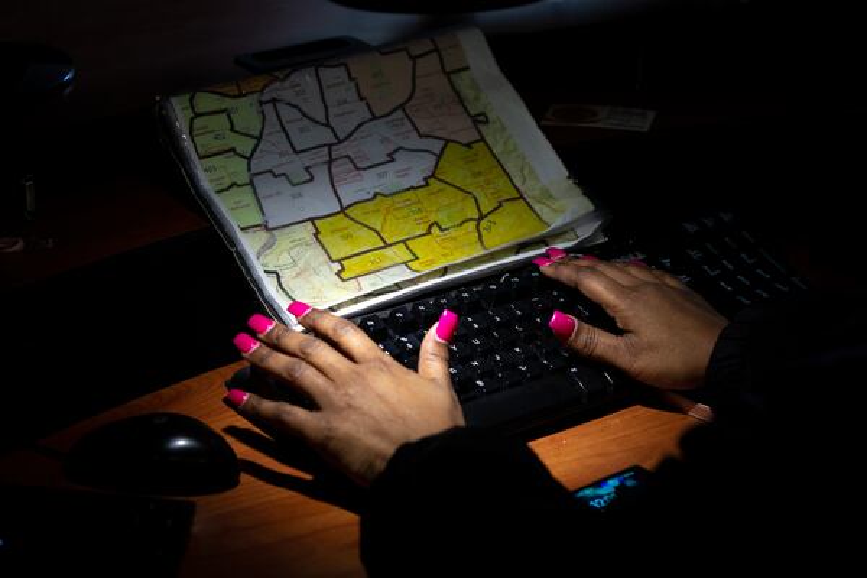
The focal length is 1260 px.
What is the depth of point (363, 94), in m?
1.020
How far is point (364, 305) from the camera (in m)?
0.907
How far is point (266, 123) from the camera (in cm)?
98.4
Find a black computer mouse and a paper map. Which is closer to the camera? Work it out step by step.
Black computer mouse: pixel (155, 457), depth ≈ 78.0 cm
Paper map: pixel (374, 168), depth ≈ 99.8 cm
Comparison: 78.0 < 99.8
Answer: black computer mouse
